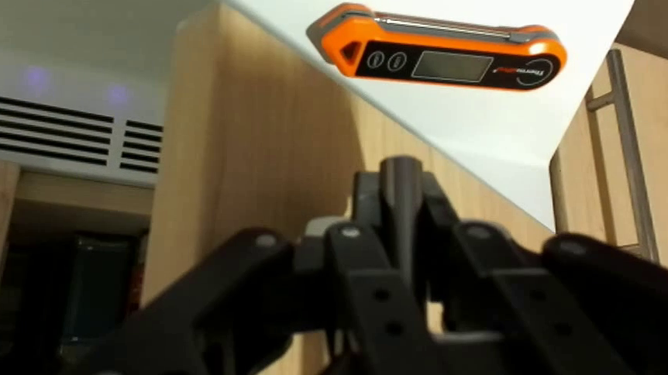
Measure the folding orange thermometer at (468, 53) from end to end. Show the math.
True span ≈ 15.7 cm
Endpoints: (308, 35), (563, 65)
Span in pixels = √((563 − 308)² + (65 − 35)²) = 257 px
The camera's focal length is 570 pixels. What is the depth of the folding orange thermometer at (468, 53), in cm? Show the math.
Depth = focal length × true span / span in pixels = 570 × 15.7 / 257 = 34.8 cm
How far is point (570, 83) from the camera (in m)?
0.39
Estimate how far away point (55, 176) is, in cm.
31.6
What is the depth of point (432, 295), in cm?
14.2
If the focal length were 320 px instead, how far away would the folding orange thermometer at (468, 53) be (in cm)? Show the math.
Depth = focal length × true span / span in pixels = 320 × 15.7 / 257 = 19.5 cm
